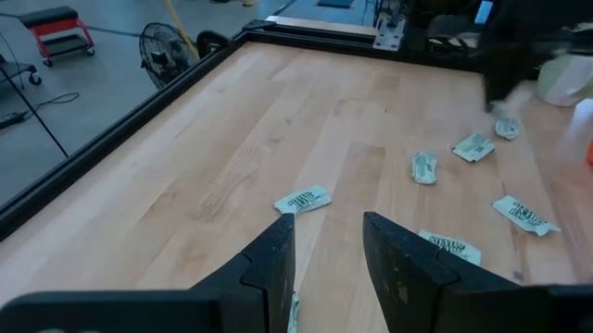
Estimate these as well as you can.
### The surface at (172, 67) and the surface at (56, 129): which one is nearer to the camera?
The surface at (172, 67).

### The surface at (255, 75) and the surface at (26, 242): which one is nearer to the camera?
The surface at (26, 242).

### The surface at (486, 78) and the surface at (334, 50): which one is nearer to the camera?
The surface at (486, 78).

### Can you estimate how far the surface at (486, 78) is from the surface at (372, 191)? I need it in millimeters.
Approximately 184 millimeters.

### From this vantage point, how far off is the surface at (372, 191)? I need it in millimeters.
Approximately 352 millimeters.

